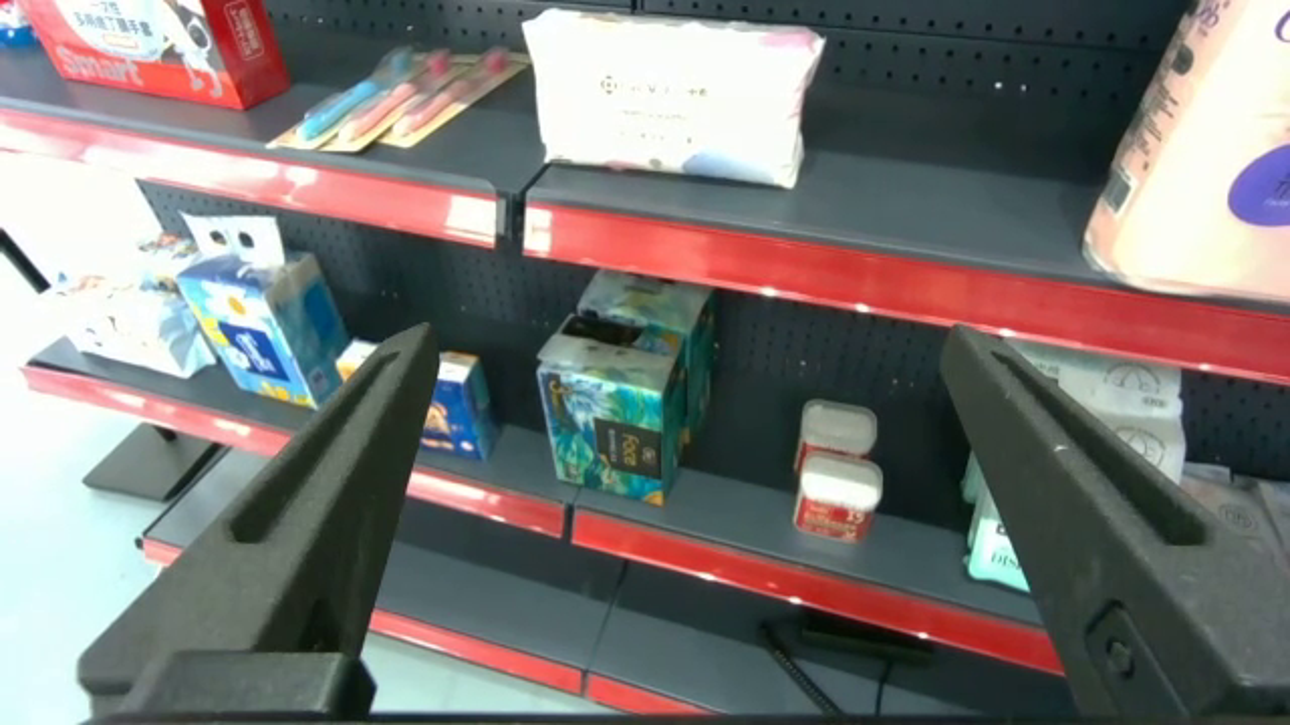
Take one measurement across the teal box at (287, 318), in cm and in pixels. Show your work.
True size ≈ 15.7 cm
Endpoints: (219, 353), (331, 297)
Apparent size = √((331 - 219)² + (353 - 297)²) = 125 px
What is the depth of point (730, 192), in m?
0.482
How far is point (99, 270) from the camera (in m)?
0.904
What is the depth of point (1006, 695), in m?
0.916
